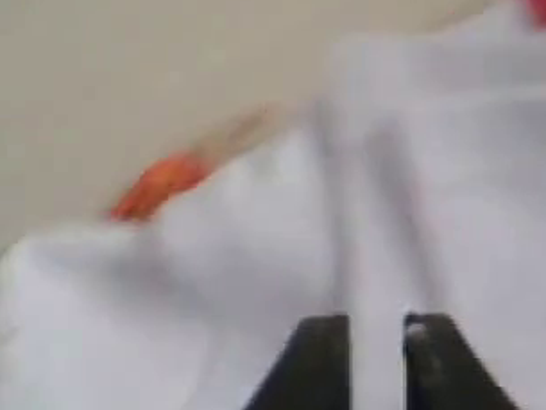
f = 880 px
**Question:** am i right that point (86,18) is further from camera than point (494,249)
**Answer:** yes

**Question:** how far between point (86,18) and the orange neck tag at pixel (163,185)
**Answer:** 6.2 cm

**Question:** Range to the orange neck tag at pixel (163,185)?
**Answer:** 26.6 cm

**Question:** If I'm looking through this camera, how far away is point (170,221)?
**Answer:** 25.4 cm

